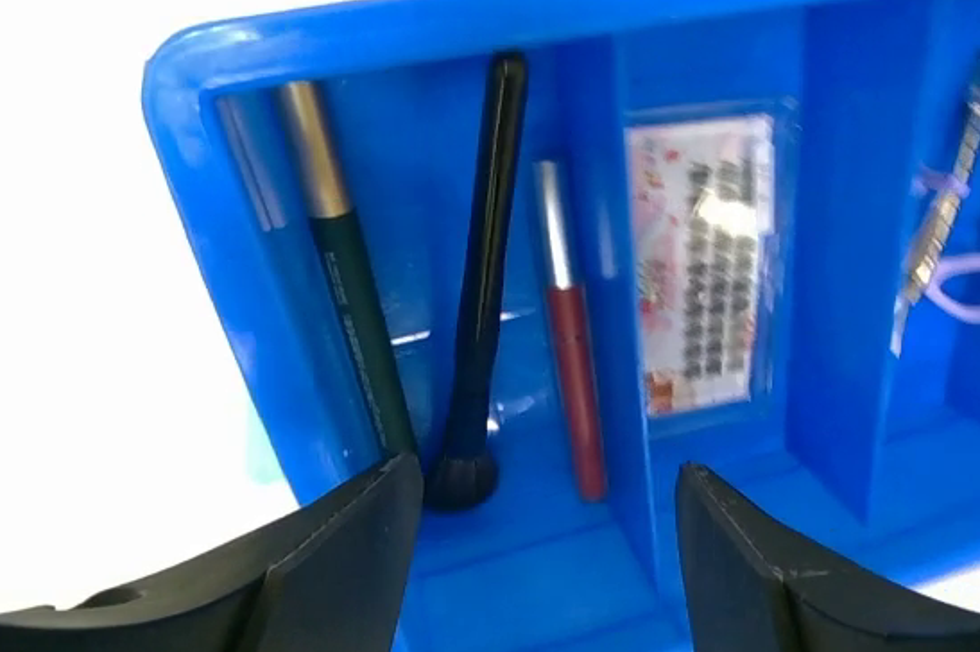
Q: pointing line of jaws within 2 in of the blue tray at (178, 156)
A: no
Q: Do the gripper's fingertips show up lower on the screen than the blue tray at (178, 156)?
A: yes
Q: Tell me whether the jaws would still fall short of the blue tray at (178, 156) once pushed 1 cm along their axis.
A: yes
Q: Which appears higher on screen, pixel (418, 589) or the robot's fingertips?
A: the robot's fingertips
